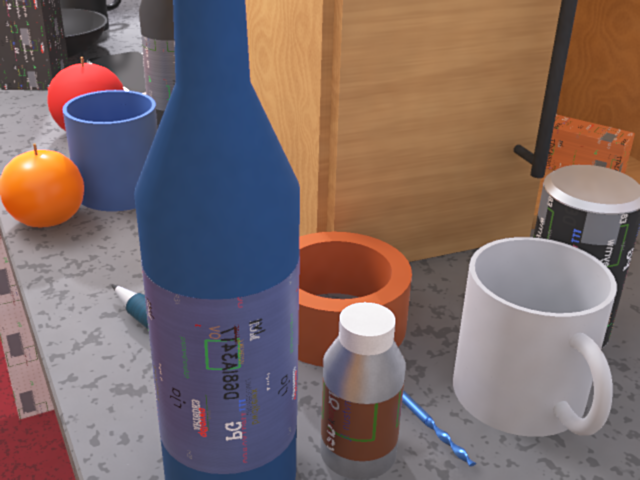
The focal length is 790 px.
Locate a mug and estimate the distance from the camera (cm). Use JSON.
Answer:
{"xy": [533, 349], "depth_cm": 46.0}

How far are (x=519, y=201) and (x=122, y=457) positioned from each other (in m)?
0.386

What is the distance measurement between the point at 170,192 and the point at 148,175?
1.7 centimetres

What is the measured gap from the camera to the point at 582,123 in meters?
0.781

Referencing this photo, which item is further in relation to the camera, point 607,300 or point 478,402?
point 478,402

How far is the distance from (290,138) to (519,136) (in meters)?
0.185

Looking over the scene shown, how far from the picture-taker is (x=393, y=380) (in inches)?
16.92

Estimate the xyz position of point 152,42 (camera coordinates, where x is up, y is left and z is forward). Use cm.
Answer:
(19.9, 16.9, 79.7)

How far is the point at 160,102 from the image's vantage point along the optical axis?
2.718ft

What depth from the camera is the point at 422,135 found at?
601 millimetres

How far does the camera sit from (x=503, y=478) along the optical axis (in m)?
0.464

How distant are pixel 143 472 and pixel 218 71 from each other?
0.832ft

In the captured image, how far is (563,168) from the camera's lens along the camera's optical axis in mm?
544

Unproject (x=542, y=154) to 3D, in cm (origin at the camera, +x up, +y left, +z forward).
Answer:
(6.6, -17.1, 60.9)

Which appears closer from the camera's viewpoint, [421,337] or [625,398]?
[625,398]

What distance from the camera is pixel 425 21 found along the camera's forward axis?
554 mm

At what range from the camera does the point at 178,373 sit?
38.1cm

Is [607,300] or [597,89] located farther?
[597,89]
